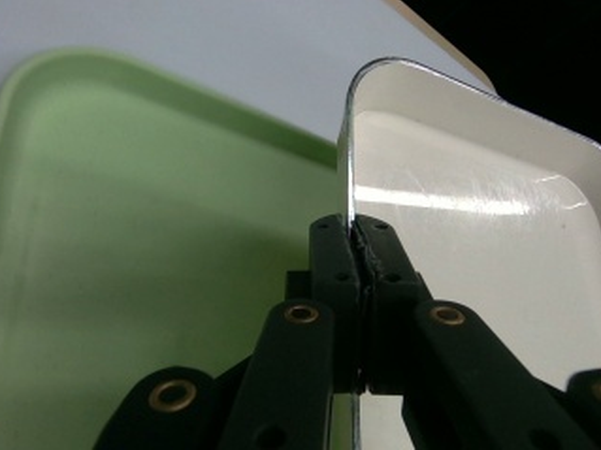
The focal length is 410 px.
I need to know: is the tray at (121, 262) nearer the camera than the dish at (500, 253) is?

yes

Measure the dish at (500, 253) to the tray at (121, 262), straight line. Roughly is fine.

0.14 metres

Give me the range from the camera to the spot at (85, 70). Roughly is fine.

0.15 metres

